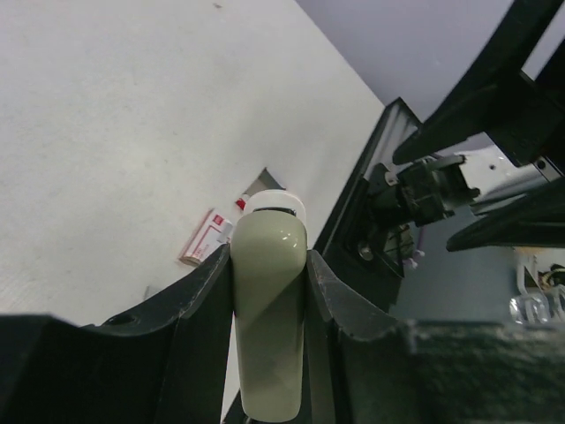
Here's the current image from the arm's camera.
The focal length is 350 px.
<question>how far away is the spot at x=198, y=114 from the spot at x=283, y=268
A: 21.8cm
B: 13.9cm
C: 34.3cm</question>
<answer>C</answer>
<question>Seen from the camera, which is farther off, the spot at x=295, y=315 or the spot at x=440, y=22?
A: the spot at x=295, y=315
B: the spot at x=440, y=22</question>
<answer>B</answer>
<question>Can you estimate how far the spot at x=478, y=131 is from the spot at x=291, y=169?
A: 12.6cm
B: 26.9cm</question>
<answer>B</answer>
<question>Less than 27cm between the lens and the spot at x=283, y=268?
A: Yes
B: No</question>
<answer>A</answer>
